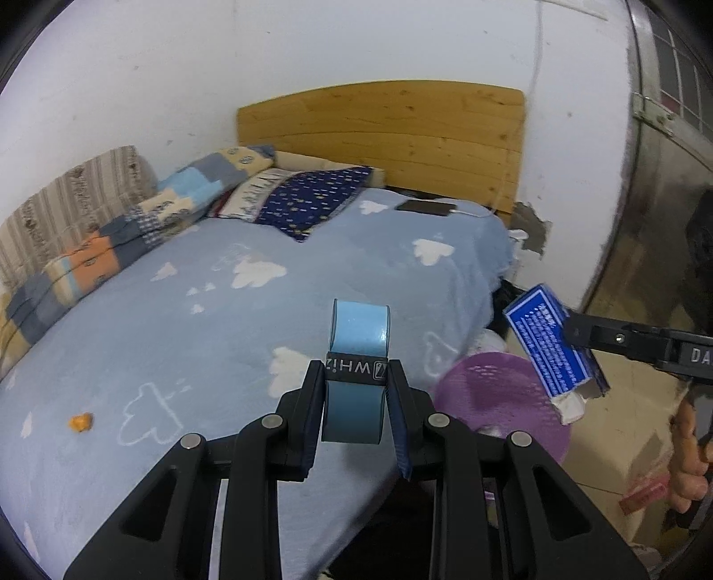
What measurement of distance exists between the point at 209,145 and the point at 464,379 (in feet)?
4.825

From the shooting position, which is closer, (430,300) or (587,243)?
(430,300)

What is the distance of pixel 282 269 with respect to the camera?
22.37 inches

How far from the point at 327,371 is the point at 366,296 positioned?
37.2 centimetres

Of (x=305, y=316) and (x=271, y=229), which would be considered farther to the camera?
(x=271, y=229)

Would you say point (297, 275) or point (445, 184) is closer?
point (297, 275)

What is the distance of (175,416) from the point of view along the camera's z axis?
11.64 inches

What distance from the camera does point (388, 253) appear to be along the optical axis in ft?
1.898

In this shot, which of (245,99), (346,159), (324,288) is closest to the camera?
(324,288)

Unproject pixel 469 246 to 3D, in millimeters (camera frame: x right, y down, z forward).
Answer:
(251, -111, 557)

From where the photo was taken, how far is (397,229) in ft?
2.121

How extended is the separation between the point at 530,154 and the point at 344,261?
0.661 meters

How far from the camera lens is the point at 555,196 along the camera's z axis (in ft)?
2.102

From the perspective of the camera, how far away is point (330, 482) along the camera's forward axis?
25.4 cm

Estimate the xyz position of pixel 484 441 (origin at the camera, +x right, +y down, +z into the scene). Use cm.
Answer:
(3.7, 4.2, 6.5)

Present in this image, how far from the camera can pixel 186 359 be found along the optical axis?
0.379 meters

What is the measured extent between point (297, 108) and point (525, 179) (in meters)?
0.915

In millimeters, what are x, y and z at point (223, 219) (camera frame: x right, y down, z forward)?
(-468, -276, 867)

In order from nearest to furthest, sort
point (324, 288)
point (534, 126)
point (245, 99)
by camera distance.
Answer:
point (324, 288) < point (534, 126) < point (245, 99)

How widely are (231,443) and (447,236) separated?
1.980ft

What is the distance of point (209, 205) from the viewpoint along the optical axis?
2.856ft

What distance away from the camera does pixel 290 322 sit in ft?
1.436

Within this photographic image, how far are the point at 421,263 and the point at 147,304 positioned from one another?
0.632m
